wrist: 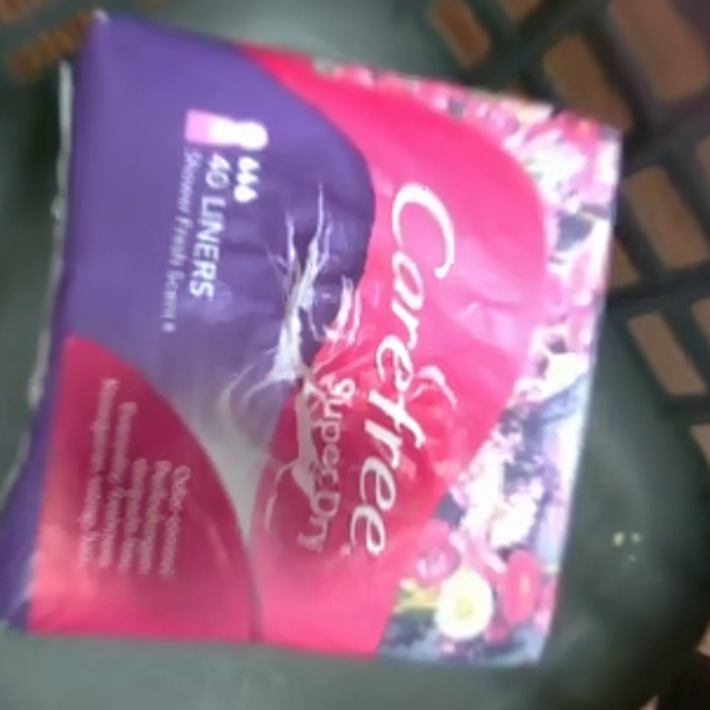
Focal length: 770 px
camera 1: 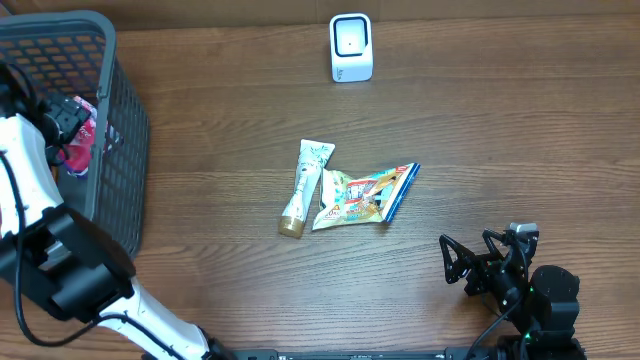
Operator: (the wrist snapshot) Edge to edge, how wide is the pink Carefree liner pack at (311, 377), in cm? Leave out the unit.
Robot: 11.7
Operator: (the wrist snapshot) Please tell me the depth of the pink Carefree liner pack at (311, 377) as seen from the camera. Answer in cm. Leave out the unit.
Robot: 15.8
